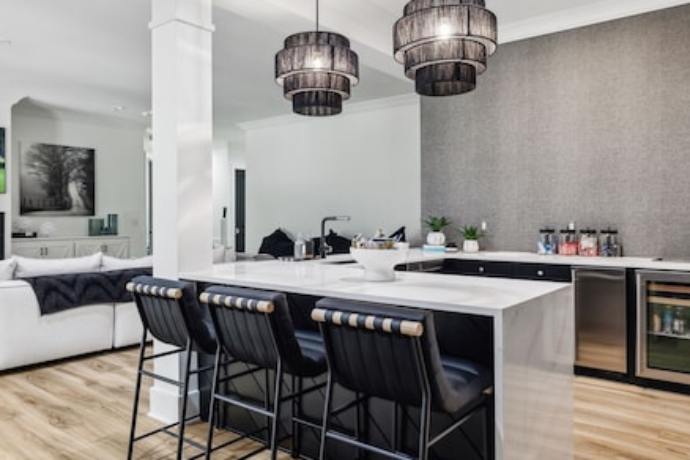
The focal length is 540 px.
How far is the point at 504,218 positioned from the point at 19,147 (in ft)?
23.2

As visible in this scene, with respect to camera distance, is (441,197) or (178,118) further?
(441,197)

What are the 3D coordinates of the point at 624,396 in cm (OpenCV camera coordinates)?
(186, 111, 372)

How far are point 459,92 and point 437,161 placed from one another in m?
2.53

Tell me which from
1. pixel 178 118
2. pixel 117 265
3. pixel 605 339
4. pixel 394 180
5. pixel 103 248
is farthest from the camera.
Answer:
pixel 103 248

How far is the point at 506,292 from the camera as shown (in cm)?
228

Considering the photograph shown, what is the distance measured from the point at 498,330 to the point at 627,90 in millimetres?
3335

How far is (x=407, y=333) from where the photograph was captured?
164 cm

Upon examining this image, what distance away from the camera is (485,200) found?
5095mm

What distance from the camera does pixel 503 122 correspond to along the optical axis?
4.98 metres

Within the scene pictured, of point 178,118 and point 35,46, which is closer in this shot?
point 178,118

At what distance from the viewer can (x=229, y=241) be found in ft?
36.0

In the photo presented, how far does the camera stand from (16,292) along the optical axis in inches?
159

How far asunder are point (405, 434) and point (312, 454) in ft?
1.99

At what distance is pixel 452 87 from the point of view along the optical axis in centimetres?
285

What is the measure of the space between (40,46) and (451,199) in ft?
14.1

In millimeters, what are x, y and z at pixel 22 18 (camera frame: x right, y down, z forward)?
(-2707, -1781, 4422)

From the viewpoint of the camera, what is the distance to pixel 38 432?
296 centimetres

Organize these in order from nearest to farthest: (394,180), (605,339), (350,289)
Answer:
(350,289)
(605,339)
(394,180)

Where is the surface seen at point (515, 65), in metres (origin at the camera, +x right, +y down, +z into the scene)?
(1.53, -1.48, 4.90)

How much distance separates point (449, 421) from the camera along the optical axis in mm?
2246

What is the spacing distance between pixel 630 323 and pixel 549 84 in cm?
210

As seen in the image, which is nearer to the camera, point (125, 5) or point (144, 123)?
point (125, 5)
